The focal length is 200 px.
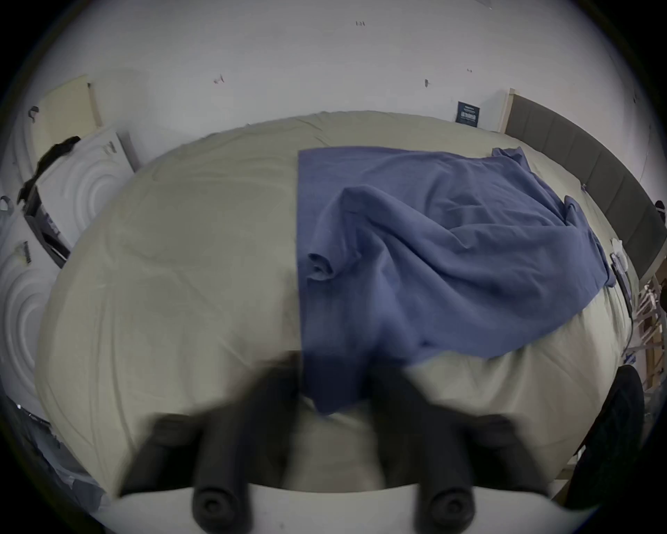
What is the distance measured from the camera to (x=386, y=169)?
0.980ft

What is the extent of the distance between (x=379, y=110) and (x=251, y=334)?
3.468ft

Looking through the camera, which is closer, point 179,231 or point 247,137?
point 179,231

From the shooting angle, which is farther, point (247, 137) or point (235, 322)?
point (247, 137)

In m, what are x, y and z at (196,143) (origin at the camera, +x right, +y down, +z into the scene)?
(-0.564, -0.512, 0.577)

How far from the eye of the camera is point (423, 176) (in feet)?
0.922

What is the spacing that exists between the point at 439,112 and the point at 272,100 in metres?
0.855

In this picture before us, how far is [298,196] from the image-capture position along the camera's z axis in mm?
223

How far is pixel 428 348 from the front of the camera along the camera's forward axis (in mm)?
137

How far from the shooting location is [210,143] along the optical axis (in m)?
0.508

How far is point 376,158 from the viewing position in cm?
28.4

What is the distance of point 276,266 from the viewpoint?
0.536ft

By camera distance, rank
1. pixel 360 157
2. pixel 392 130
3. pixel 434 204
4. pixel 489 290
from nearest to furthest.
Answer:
pixel 489 290
pixel 434 204
pixel 360 157
pixel 392 130

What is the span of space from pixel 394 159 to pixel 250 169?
0.799ft

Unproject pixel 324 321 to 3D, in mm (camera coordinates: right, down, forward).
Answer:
(-7, 42, 151)

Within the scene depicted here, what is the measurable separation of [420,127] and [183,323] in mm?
744

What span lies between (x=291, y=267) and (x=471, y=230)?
0.666ft

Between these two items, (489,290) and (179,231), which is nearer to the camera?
(489,290)

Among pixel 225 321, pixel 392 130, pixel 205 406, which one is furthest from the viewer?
pixel 392 130

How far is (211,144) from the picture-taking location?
0.485 metres

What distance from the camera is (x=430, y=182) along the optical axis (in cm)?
27.0

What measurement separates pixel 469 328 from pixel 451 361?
32 mm

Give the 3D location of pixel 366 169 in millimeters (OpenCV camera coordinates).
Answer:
(52, -156, 286)
